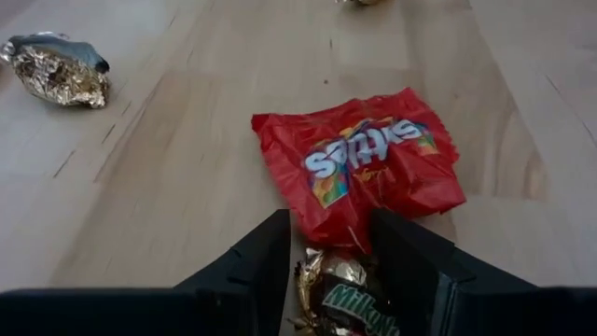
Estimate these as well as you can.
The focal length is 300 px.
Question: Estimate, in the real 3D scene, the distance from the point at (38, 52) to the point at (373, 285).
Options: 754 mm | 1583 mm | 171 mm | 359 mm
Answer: 171 mm

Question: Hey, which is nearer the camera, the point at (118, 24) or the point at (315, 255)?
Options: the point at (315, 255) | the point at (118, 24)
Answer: the point at (315, 255)

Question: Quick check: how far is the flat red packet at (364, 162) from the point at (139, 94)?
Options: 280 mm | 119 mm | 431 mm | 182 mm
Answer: 119 mm

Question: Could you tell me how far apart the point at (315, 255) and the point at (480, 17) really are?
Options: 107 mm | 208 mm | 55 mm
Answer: 208 mm

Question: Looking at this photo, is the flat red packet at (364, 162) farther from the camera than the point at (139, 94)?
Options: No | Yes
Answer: No

